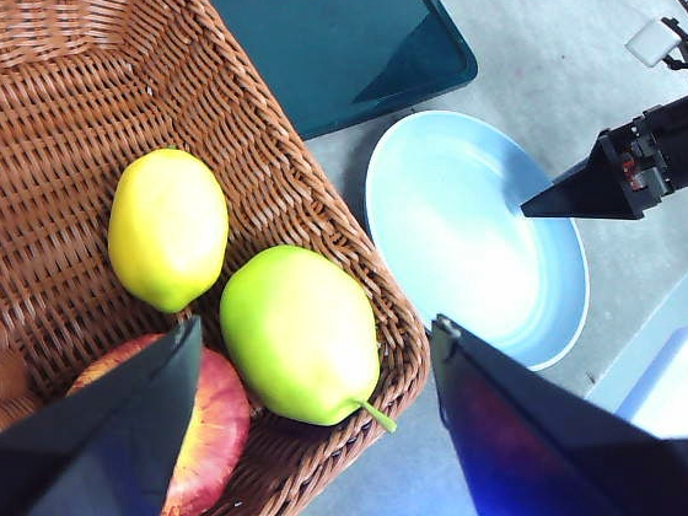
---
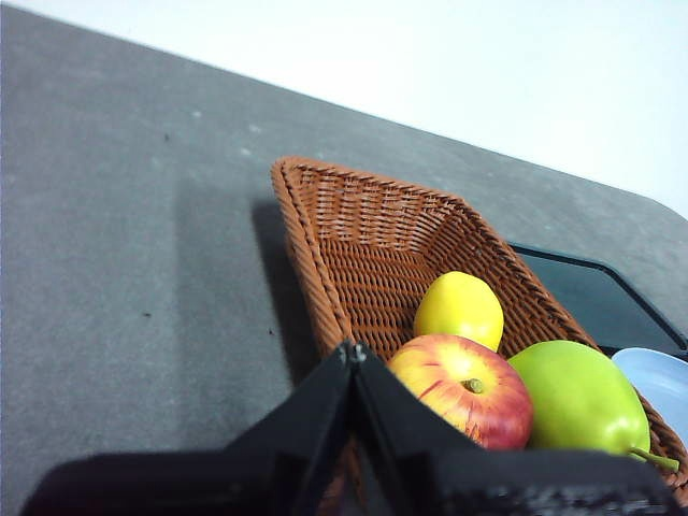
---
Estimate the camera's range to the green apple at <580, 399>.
about 23.5 centimeters
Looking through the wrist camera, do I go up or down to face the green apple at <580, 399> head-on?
down
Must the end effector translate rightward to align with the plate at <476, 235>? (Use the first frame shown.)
yes
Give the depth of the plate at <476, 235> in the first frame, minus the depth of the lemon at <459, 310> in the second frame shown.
13.1 centimeters
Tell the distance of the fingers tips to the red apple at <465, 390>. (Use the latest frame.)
about 10.7 centimeters
